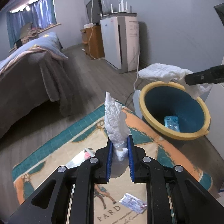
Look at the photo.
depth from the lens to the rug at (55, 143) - 28.0 cm
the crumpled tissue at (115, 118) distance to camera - 11.9 cm
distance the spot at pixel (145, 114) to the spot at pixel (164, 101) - 20.8 cm
